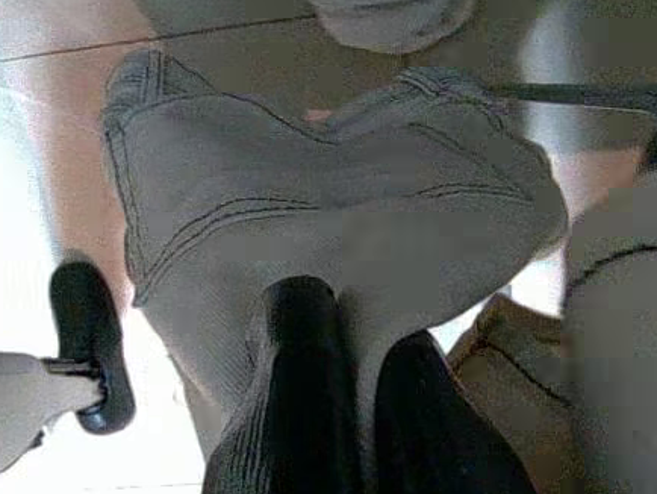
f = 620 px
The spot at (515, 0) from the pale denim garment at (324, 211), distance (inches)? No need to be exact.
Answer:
The vector from the spot at (515, 0) to the pale denim garment at (324, 211) has a length of 22 in.
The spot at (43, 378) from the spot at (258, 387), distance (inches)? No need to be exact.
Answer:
The vector from the spot at (43, 378) to the spot at (258, 387) has a length of 20 in.
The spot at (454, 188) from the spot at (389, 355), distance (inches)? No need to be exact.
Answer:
The vector from the spot at (454, 188) to the spot at (389, 355) has a length of 3 in.
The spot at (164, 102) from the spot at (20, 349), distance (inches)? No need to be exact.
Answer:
The vector from the spot at (164, 102) to the spot at (20, 349) has a length of 22 in.
